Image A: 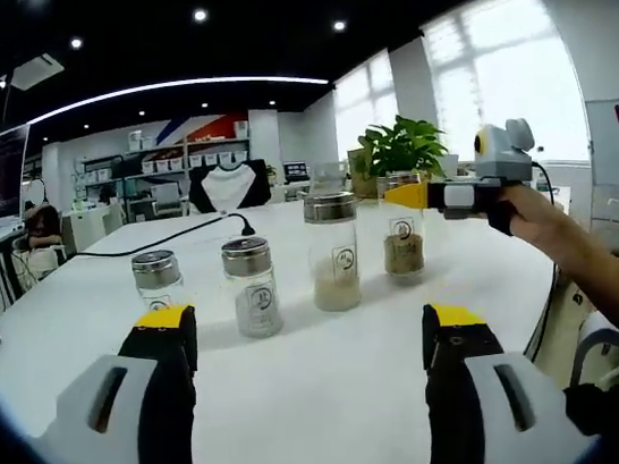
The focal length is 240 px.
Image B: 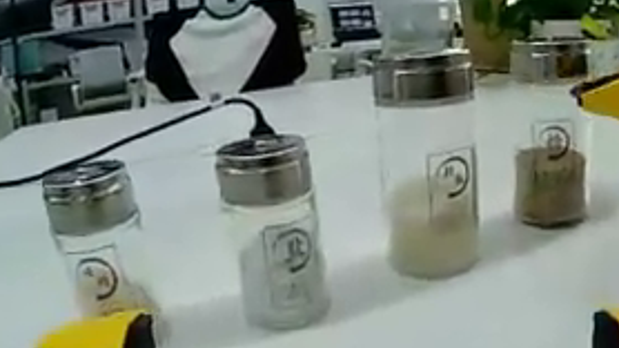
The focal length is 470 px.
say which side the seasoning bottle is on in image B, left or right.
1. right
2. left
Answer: 1. right
